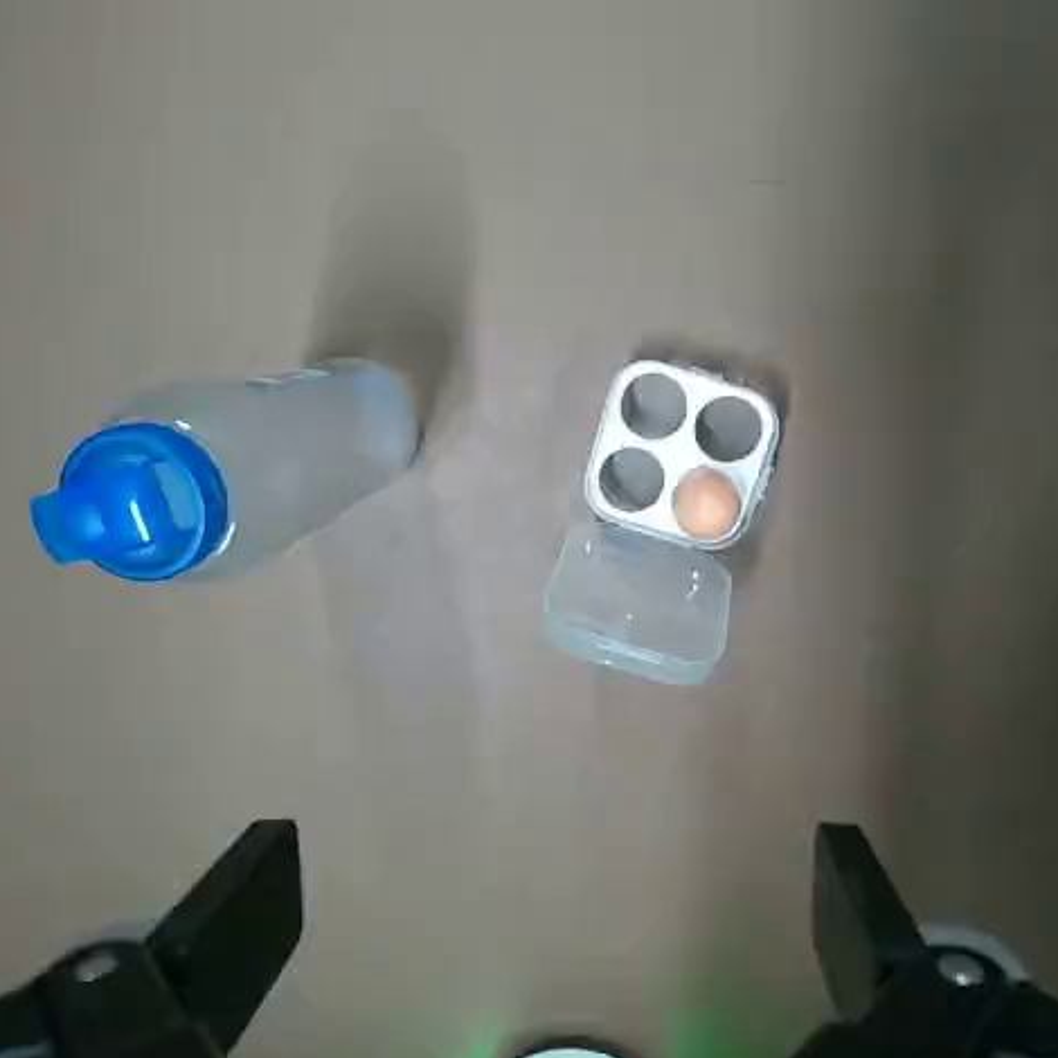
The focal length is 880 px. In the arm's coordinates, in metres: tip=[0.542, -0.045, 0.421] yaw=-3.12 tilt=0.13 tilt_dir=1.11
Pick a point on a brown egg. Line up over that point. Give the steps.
Brown egg: at (712, 507)
Where the gripper would land: (645, 478)
Error right in the picture ≈ 0.041 m
Error up in the picture ≈ -0.012 m
Picture right, in the arm's axes = (cos(yaw), sin(yaw)) = (cos(-3.12), sin(-3.12)) = (-1.000, -0.022)
Picture up, in the arm's axes = (-sin(yaw), cos(yaw)) = (0.022, -1.000)
Move = error right × picture right + error up × picture up = 0.041 × (-1.000, -0.022) + (-0.012) × (0.022, -1.000) = (-0.041, 0.011) m
Target = tip + move = (0.542, -0.045) + (-0.041, 0.011) = (0.501, -0.034) m
Distance to move = √((-0.041)² + 0.011²) = 0.042 m
Lined up to begin with (within 0.02 m)? 0.042 ≥ 0.02, so no
